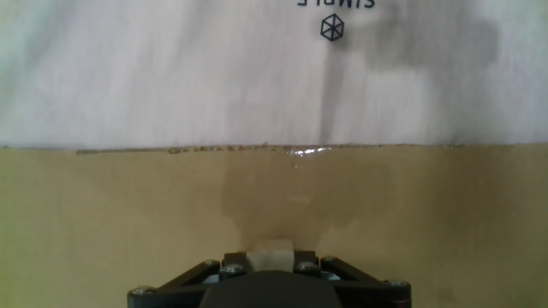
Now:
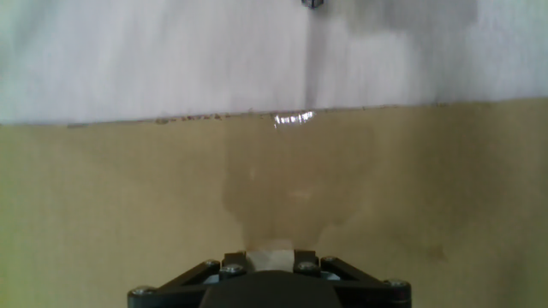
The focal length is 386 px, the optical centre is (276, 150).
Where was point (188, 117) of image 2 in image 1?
[201, 148]
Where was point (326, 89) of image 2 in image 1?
[342, 124]
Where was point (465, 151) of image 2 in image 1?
[480, 193]
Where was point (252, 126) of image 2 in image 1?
[265, 159]
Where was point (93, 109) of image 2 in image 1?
[102, 134]
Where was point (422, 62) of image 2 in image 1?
[440, 101]
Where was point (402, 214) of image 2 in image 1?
[414, 254]
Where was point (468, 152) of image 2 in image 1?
[483, 195]
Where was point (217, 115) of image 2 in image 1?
[230, 147]
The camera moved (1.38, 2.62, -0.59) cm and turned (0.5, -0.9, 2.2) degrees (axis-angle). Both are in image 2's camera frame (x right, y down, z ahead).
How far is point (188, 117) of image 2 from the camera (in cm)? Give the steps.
Same point in image 1: (201, 148)
Lens distortion: small
With the camera's turn undone = (201, 148) rotated by (-0.5, 0.9, -2.2) degrees = (207, 154)
Disparity in y = 154 - 117 = 37 px
Pixels from centre = 154 - 150 = 4 px
Depth = (focal length * move down - pixels from centre * move ahead) / disparity = (386 * 2.62 - 4 * (-0.59)) / 37 = (1011.32 - (-2.36)) / 37 = 1013.68 / 37 = 27.4 cm
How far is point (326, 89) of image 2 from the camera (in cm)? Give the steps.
Same point in image 1: (342, 124)
Lens distortion: small
With the camera's turn undone = (342, 124) rotated by (-0.5, 0.9, -2.2) degrees = (347, 125)
Disparity in y = 125 - 89 = 36 px
Pixels from centre = 125 - 150 = -25 px
Depth = (focal length * move down - pixels from centre * move ahead) / disparity = (386 * 2.62 - (-25) * (-0.59)) / 36 = (1011.32 - 14.75) / 36 = 996.57 / 36 = 27.7 cm
